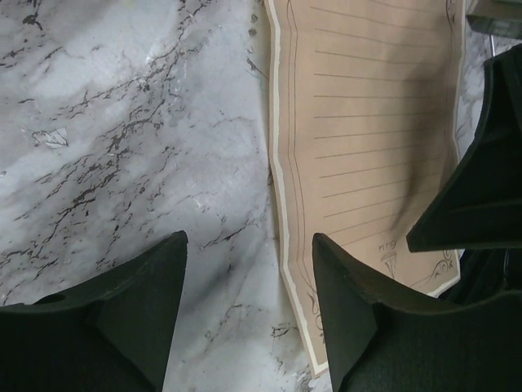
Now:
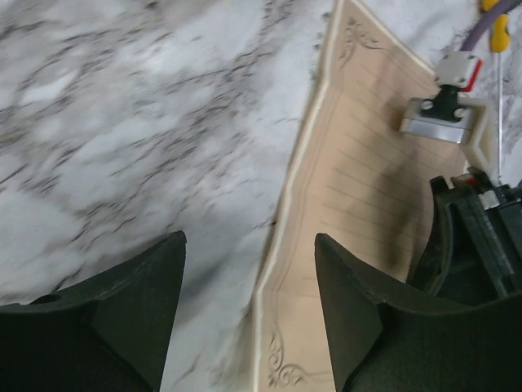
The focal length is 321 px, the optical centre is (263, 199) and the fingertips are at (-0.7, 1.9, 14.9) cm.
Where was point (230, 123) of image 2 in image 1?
[157, 137]
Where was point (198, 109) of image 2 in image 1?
[113, 128]
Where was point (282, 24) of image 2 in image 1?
[203, 13]
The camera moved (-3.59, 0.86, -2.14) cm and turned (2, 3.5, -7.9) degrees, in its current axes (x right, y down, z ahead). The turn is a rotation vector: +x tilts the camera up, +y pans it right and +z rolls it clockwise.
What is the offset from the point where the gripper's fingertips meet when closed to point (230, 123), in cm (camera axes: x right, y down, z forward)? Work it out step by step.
Same point in image 1: (157, 137)
Lens distortion: small
Without the rotation = (157, 137) rotated by (-2, -3.5, 7.9) degrees = (145, 132)
Disparity in x = 145 − 230 = -85 px
Pixels from centre = 145 − 263 = -118 px
Depth = (focal length × move right − pixels from centre × move ahead) ÷ disparity = (321 × (-3.59) − (-118) × (-2.14)) ÷ (-85) = (-1152.39 − 252.52) ÷ (-85) = -1404.91 ÷ (-85) = 16.5 cm
Right of the camera = (x − centre x) × depth ÷ focal length = (230 − 263) × 16.5 ÷ 321 = -1.7 cm
Down from the camera = (y − centre y) × depth ÷ focal length = (123 − 199) × 16.5 ÷ 321 = -3.9 cm
From the fingertips = (right, down, depth) − fingertips = (-1.7, -3.9, 16.5) − (-0.7, 1.9, 14.9) = (-1.0, -5.8, 1.6) cm
Between the fingers? no
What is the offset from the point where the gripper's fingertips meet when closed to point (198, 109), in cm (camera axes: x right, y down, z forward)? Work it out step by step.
Same point in image 1: (113, 128)
Lens distortion: small
Without the rotation = (113, 128) rotated by (-2, -3.5, 7.9) degrees = (101, 116)
Disparity in x = 101 − 198 = -97 px
Pixels from centre = 101 − 263 = -162 px
Depth = (focal length × move right − pixels from centre × move ahead) ÷ disparity = (321 × (-3.59) − (-162) × (-2.14)) ÷ (-97) = (-1152.39 − 346.68) ÷ (-97) = -1499.07 ÷ (-97) = 15.5 cm
Right of the camera = (x − centre x) × depth ÷ focal length = (198 − 263) × 15.5 ÷ 321 = -3.1 cm
Down from the camera = (y − centre y) × depth ÷ focal length = (109 − 199) × 15.5 ÷ 321 = -4.3 cm
From the fingertips = (right, down, depth) − fingertips = (-3.1, -4.3, 15.5) − (-0.7, 1.9, 14.9) = (-2.4, -6.2, 0.6) cm
Between the fingers? no
